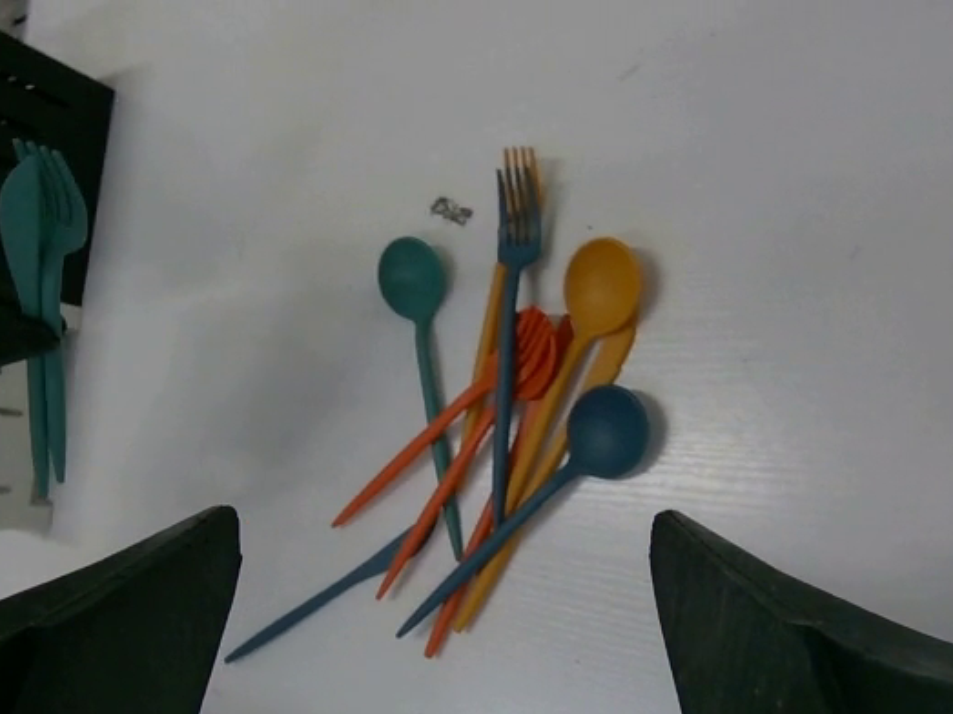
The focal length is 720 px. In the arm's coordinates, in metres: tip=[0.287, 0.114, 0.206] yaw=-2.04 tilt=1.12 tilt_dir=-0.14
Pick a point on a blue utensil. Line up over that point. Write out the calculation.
Blue utensil: pixel (605, 419)
Going straight down, the gripper lands at: (707, 530)
Gap right in the image ≈ -0.037 m
Gap up in the image ≈ 0.049 m
Image right, in the arm's axes = (cos(yaw), sin(yaw)) = (cos(-2.04), sin(-2.04)) = (-0.452, -0.892)
Image up, in the arm's axes = (-sin(yaw), cos(yaw)) = (0.892, -0.452)
Move = gap right × image right + gap up × image up = -0.037 × (-0.452, -0.892) + 0.049 × (0.892, -0.452) = (0.060, 0.011) m
Goal = tip + move = (0.287, 0.114) + (0.060, 0.011) = (0.347, 0.125) m
Distance to move = √(0.060² + 0.011²) = 0.061 m
Lined up already (within 0.02 m)? 0.061 ≥ 0.02, so no
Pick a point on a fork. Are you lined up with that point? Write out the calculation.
Fork: pixel (520, 228)
Going straight down, the gripper lands at: (707, 530)
Gap right in the image ≈ -0.082 m
Gap up in the image ≈ 0.150 m
Image right, in the arm's axes = (cos(yaw), sin(yaw)) = (cos(-2.04), sin(-2.04)) = (-0.452, -0.892)
Image up, in the arm's axes = (-sin(yaw), cos(yaw)) = (0.892, -0.452)
Move = gap right × image right + gap up × image up = -0.082 × (-0.452, -0.892) + 0.150 × (0.892, -0.452) = (0.171, 0.005) m
Goal = tip + move = (0.287, 0.114) + (0.171, 0.005) = (0.458, 0.119) m
Distance to move = √(0.171² + 0.005²) = 0.171 m
Lined up (within 0.02 m)? 0.171 ≥ 0.02, so no
